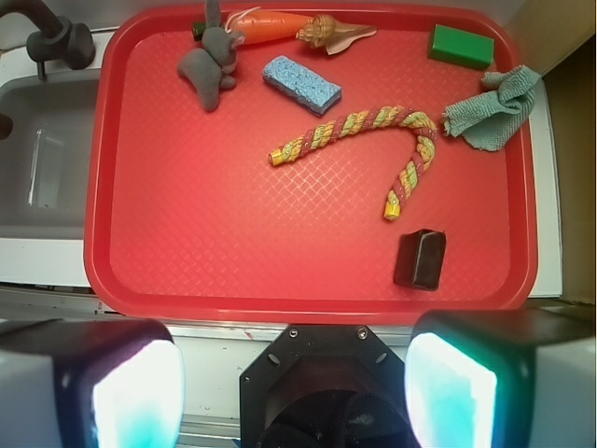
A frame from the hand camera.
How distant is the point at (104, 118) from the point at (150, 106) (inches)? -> approximately 1.9 inches
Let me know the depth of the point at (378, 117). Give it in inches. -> approximately 11.0 inches
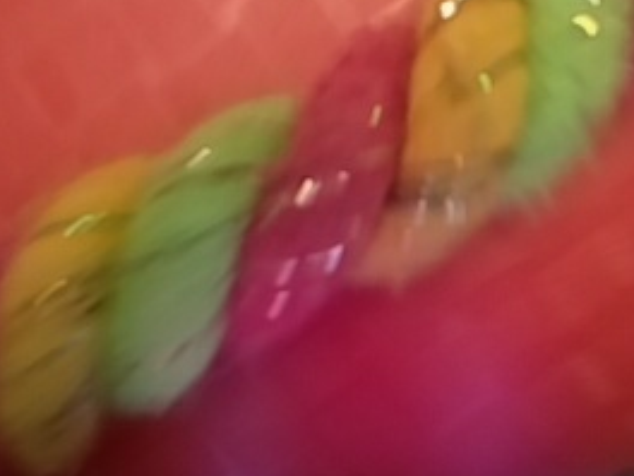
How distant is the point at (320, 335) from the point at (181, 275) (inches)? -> approximately 0.6 inches
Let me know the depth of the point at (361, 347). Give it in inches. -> approximately 2.9 inches
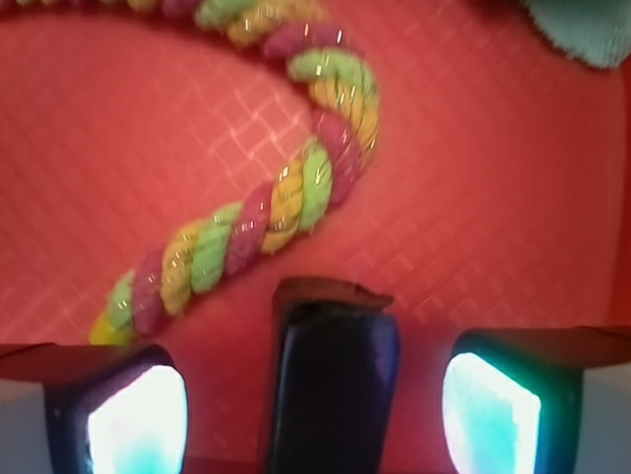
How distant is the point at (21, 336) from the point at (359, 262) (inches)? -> approximately 4.3 inches
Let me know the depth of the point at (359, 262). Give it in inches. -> approximately 4.0 inches
